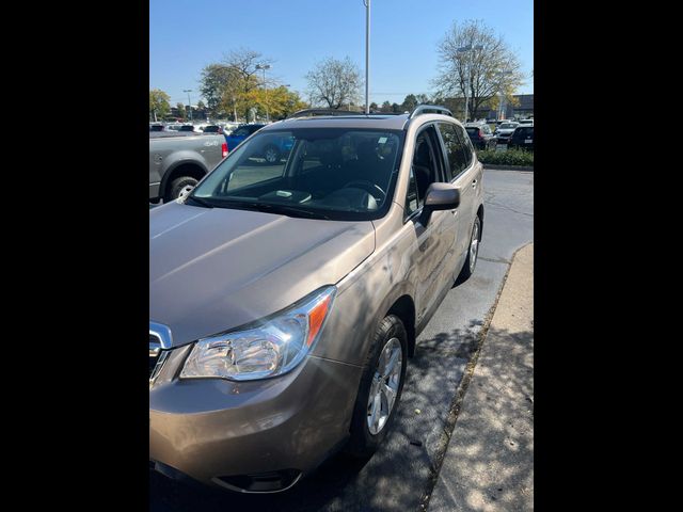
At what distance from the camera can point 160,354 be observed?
1807 mm

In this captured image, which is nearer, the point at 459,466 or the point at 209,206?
the point at 459,466

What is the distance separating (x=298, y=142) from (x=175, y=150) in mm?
5307

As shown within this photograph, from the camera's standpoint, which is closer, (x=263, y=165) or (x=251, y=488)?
(x=251, y=488)

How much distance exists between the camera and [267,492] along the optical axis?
5.92 ft

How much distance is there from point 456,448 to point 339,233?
1376 mm

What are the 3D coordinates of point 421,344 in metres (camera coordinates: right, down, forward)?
(0.65, 0.73, 3.73)

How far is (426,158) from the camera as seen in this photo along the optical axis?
11.8 ft

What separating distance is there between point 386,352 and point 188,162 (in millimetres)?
7075

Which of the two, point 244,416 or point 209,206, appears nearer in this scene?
point 244,416

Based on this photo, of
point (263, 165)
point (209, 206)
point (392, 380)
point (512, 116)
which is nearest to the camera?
point (392, 380)

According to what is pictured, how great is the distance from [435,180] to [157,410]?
8.83 feet

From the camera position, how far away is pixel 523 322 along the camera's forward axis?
417cm

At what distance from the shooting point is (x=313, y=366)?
1824 millimetres

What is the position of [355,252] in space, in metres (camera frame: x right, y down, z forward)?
(0.07, -0.02, 2.28)

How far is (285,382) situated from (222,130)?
25.3 metres

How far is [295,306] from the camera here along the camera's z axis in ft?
6.25

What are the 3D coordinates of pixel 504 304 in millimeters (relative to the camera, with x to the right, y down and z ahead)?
(1643, 490, 4566)

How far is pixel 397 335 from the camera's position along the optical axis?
99.2 inches

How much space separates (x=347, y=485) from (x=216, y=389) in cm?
98

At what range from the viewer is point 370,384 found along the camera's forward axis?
2176 millimetres

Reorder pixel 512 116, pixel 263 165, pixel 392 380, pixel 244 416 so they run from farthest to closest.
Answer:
1. pixel 512 116
2. pixel 263 165
3. pixel 392 380
4. pixel 244 416

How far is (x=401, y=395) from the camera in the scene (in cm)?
296
